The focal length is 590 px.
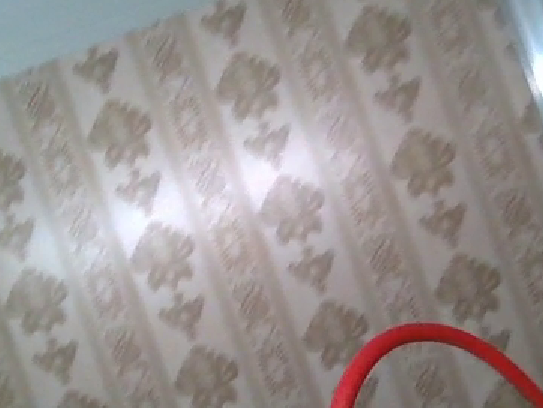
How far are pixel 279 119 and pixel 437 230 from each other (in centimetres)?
19.6

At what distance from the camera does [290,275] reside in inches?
23.45

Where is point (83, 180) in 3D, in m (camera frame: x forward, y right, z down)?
(0.626, -0.193, -0.023)

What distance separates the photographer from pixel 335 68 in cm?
60.4

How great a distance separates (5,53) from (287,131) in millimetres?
2325

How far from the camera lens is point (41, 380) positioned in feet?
2.026

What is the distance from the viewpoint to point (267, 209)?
60.3 centimetres

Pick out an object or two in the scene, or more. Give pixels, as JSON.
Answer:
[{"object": "red wire", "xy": [425, 327]}]

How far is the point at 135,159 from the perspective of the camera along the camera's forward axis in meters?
0.622

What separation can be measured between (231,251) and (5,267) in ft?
0.782

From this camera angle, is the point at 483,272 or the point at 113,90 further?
the point at 113,90

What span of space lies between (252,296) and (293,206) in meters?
0.101

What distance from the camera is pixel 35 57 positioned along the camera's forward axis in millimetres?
2563

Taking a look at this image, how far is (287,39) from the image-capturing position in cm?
61.2

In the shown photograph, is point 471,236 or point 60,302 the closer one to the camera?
point 471,236

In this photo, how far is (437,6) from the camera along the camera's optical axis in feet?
1.954

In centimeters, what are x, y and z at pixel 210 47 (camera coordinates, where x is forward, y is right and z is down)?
(62.0, -6.1, -16.0)
